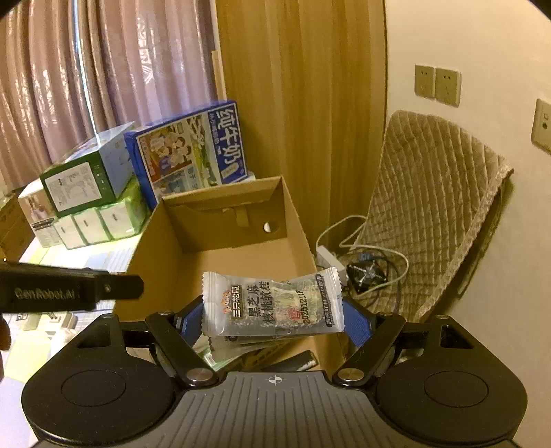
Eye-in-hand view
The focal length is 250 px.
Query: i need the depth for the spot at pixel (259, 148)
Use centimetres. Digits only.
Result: 73.0
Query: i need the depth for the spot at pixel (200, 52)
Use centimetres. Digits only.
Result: 110.9
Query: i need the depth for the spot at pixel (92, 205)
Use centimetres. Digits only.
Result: 49.1
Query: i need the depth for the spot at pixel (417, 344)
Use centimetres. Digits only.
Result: 7.7
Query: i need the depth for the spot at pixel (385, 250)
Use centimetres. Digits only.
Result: 70.5
